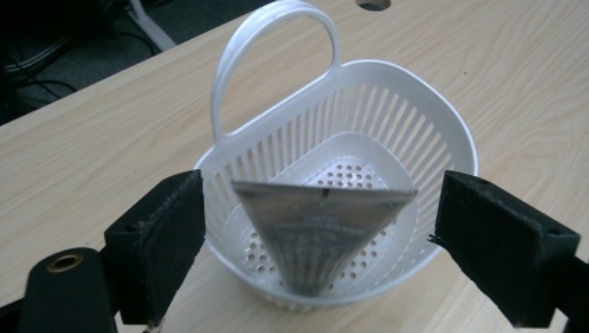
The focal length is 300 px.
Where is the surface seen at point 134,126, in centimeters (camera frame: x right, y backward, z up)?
(-15.7, -29.3, 3.9)

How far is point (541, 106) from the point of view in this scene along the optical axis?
0.319 meters

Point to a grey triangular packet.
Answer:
(320, 232)

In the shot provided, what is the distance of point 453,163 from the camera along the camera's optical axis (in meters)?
0.178

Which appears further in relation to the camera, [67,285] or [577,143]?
[577,143]

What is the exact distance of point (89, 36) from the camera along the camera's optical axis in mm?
1301

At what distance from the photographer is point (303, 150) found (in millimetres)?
234

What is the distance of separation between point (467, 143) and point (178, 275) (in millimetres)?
158

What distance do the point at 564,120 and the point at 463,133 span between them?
234 millimetres

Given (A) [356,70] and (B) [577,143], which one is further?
(B) [577,143]

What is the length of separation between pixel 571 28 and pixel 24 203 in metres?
0.638

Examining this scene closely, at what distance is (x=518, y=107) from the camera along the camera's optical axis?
0.317 meters

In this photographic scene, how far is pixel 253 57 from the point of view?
348 mm

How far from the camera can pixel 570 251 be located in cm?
6.4

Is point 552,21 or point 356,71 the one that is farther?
point 552,21

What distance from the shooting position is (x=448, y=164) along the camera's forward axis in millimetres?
183

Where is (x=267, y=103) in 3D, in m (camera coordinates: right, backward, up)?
(-0.028, -0.315, 0.066)

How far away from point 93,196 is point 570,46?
1.817ft
